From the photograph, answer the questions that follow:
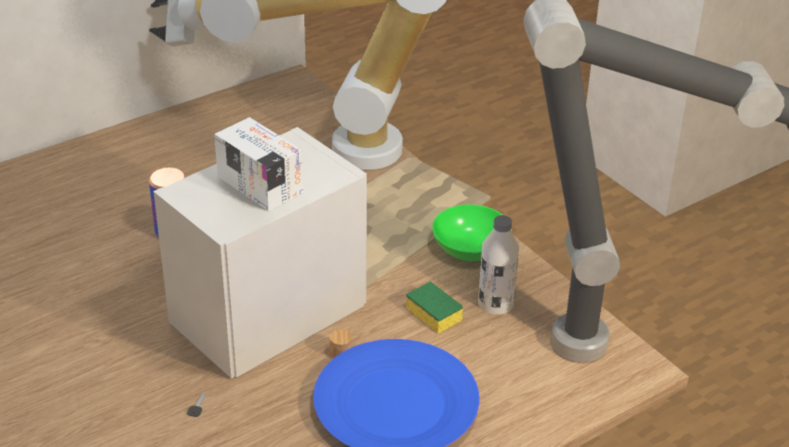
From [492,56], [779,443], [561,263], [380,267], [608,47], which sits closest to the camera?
[608,47]

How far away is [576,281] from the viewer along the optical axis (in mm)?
2052

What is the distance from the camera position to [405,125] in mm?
4294

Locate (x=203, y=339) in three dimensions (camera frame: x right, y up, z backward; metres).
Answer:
(-0.309, -0.187, -2.097)

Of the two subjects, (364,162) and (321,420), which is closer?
(321,420)

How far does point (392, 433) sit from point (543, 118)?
2502mm

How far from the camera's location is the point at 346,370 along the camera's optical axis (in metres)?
2.08

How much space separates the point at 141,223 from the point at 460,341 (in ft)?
2.14

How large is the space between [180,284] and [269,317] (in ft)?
0.51

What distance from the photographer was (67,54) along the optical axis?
2511 millimetres

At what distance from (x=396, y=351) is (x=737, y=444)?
1393 millimetres

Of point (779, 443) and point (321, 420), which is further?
point (779, 443)

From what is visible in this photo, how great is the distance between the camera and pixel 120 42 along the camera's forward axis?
2567 millimetres

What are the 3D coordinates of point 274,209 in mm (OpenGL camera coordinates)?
(-183, 22, -1984)

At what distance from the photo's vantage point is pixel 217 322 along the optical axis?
79.89 inches

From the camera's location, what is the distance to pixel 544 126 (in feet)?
14.12

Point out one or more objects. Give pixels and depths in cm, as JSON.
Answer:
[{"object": "bottle", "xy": [499, 268], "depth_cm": 215.1}, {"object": "plate", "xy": [396, 395], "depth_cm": 204.8}]

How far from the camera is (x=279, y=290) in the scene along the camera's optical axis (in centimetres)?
204.6
